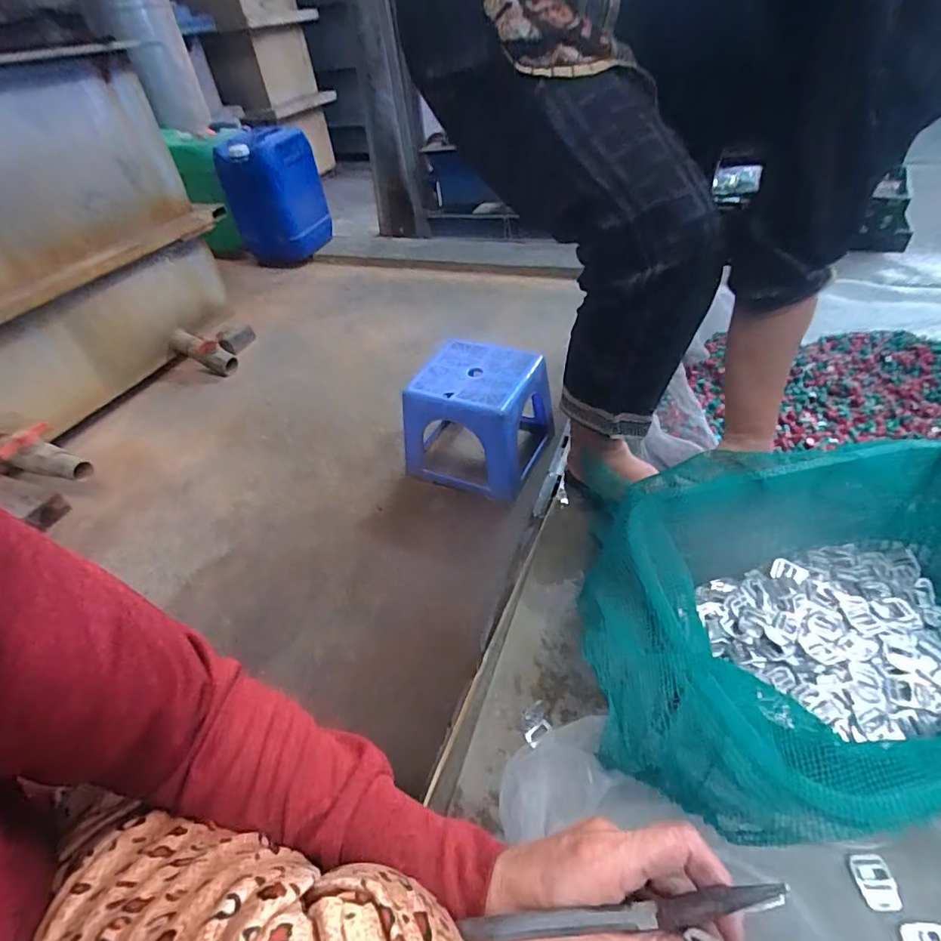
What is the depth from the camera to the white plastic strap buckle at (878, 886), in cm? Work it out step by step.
Opposite edges: (861, 853), (891, 913)
Actual span parallel to the image plane ≈ 5.9 cm
Span in the image = √((891 - 861)² + (913 - 853)²) = 67 px
Focal length ≈ 510 px
Depth = focal length × actual span / span in the image = 510 × 5.9 / 67 = 44.9 cm
